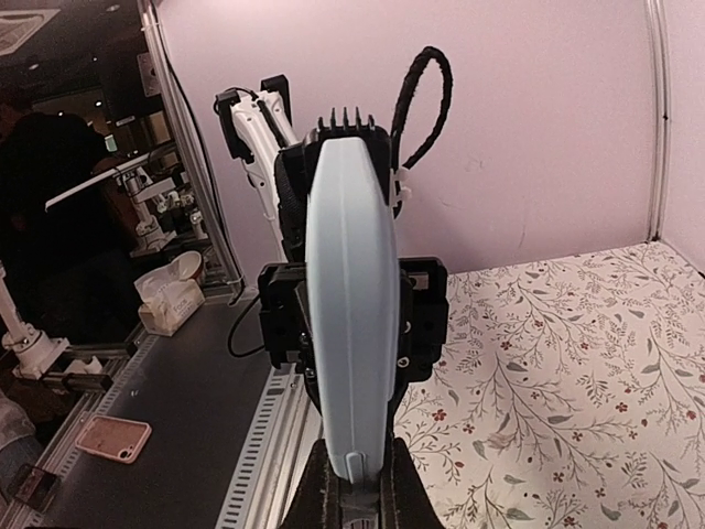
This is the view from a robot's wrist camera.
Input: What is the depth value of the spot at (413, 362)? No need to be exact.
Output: About 202 mm
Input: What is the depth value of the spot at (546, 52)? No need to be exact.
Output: About 577 mm
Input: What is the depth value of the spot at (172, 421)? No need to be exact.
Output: About 535 mm
